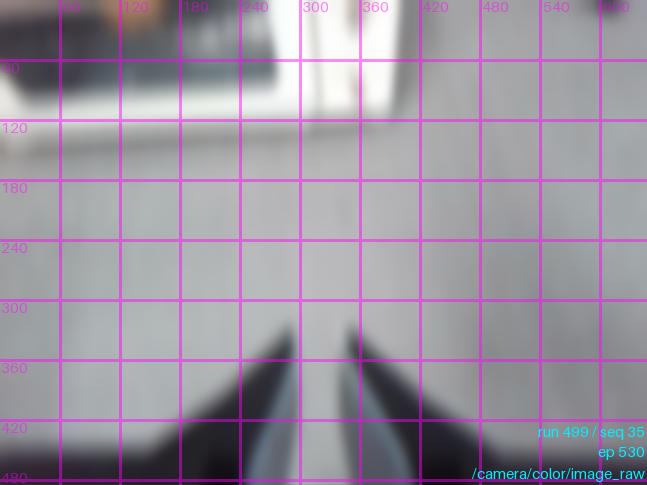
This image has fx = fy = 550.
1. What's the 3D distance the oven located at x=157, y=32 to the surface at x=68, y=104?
around 119 mm
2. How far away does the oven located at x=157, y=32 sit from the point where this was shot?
around 427 mm
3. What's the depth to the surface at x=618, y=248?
around 468 mm
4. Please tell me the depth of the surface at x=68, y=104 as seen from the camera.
around 485 mm
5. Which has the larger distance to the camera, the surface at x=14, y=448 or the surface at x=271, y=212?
the surface at x=271, y=212
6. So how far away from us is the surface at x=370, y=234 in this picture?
around 483 mm
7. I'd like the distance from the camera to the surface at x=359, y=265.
around 469 mm
